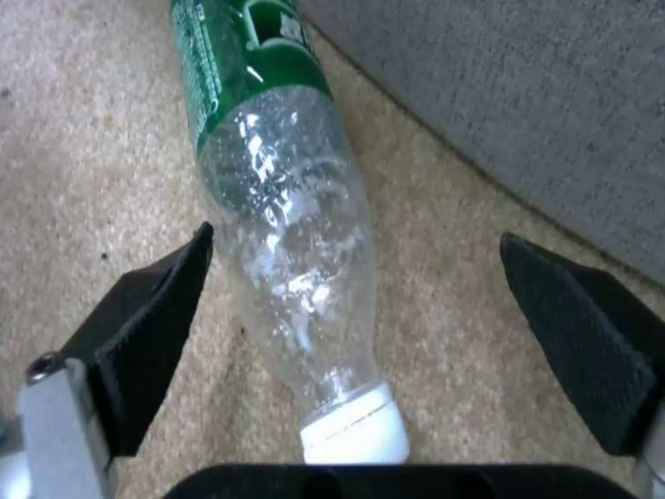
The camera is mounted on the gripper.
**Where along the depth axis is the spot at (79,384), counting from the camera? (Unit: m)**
I'd estimate 0.066 meters.

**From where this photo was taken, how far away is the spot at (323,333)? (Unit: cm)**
About 10.5 centimeters from the camera.

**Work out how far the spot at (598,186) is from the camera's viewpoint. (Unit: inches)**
The depth is 4.9 inches.

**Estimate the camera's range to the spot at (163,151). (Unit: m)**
Approximately 0.182 meters.

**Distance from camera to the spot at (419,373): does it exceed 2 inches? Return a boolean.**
true

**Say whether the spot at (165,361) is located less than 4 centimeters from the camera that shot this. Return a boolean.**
false

